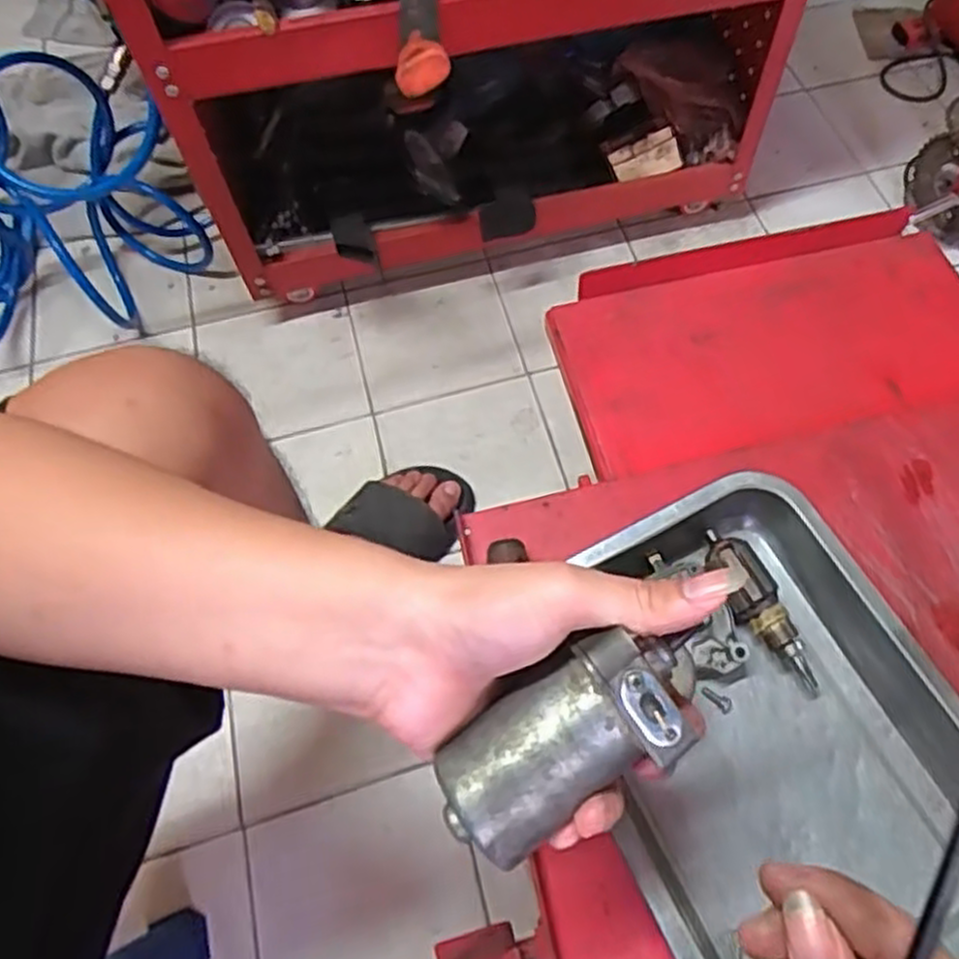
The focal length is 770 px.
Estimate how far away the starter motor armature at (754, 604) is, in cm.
50.1
